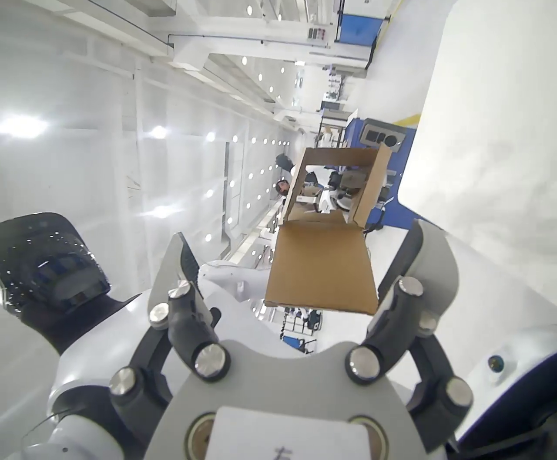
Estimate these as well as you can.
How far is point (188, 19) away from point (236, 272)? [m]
5.15

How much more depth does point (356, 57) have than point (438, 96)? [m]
3.82

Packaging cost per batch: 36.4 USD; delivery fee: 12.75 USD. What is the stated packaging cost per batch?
36.4 USD

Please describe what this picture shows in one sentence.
A robotic gripper's two grey fingers are positioned near a brown cardboard box in a large, brightly lit indoor facility, with white robot parts and a white surface nearby.

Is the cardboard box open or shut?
It is open.

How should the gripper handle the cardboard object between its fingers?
Grip it gently by its edges so that the thin cardboard is not crushed.

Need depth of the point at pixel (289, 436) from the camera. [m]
0.04

